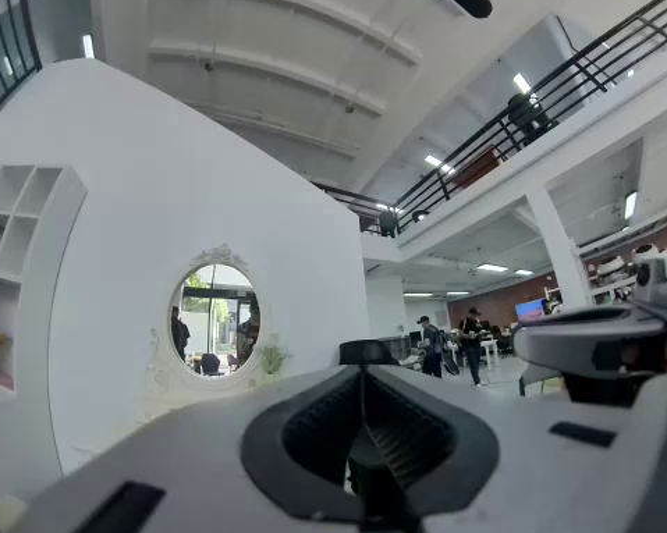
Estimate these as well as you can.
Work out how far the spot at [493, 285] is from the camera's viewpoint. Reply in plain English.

The spot at [493, 285] has a depth from the camera of 5.13 metres.

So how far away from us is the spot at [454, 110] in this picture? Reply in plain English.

The camera sees the spot at [454, 110] at a depth of 3.64 metres.

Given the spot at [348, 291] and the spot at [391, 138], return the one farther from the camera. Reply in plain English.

In terms of distance to the camera, between the spot at [348, 291] and the spot at [391, 138] the larger belongs to the spot at [391, 138].

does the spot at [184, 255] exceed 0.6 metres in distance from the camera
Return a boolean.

true

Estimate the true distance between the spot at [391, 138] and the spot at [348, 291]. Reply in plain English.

The actual distance between the spot at [391, 138] and the spot at [348, 291] is close to 4.45 metres.

